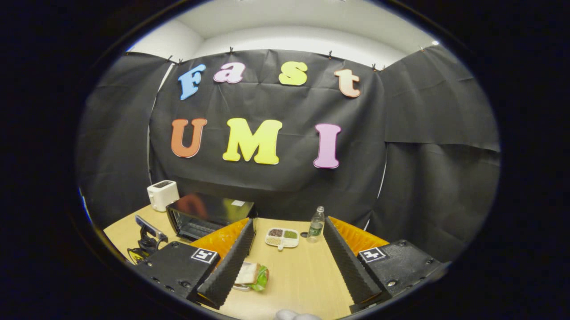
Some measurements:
The real-world distance between point (204, 189) and point (364, 74) is approximately 153cm.
The direct distance between point (268, 106) and point (403, 194) works out to 102cm.
The z-distance from the camera to point (313, 80) is 80cm.
The straight-line distance between point (313, 80) and point (201, 110) is 79cm.
Of point (268, 106) and point (254, 215), the one in front from the camera's view is point (254, 215).
In this image, the depth of point (364, 74) is roughly 78cm.
Along the camera's viewing axis, point (201, 110) is 78cm out.
